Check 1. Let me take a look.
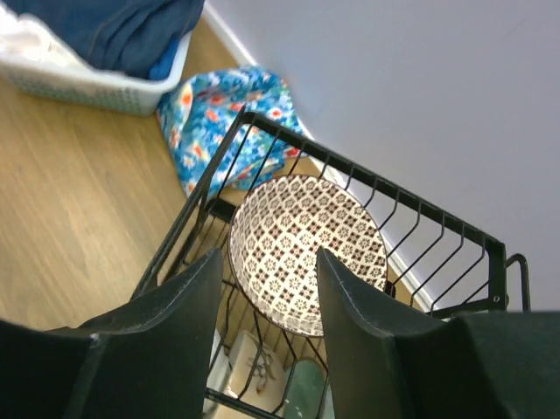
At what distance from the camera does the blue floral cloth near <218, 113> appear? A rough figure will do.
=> 54 centimetres or so.
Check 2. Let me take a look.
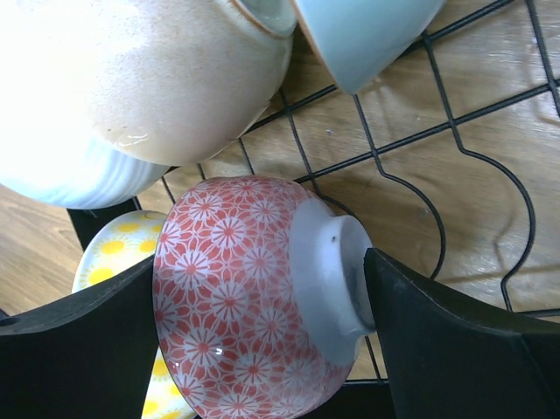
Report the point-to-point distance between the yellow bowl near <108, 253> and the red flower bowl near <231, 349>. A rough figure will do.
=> Estimated: 8 centimetres.
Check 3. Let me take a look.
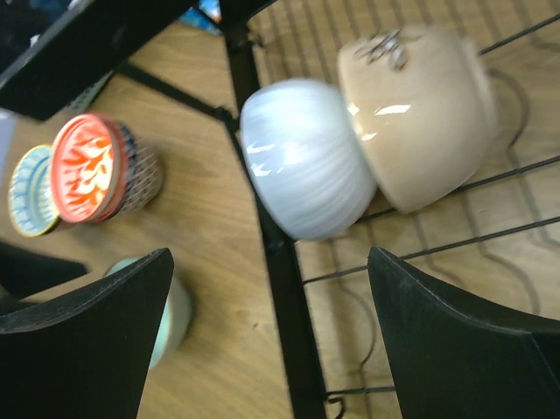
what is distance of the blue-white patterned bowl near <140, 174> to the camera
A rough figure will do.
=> Somewhere near 37 centimetres.
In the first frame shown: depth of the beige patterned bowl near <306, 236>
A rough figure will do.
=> The beige patterned bowl near <306, 236> sits about 27 centimetres away.
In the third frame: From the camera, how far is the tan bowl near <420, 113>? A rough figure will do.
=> Maybe 17 centimetres.
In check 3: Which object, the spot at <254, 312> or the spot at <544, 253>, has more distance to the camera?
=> The spot at <254, 312> is further away.
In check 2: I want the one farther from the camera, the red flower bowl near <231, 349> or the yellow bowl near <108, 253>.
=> The yellow bowl, I'd say.
